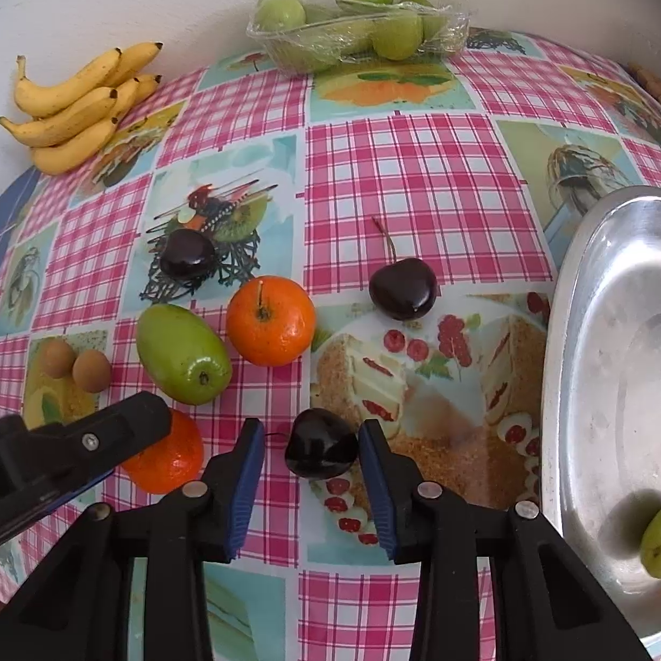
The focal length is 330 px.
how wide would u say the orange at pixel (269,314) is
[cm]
3.5

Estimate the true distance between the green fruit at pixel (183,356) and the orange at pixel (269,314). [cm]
3.9

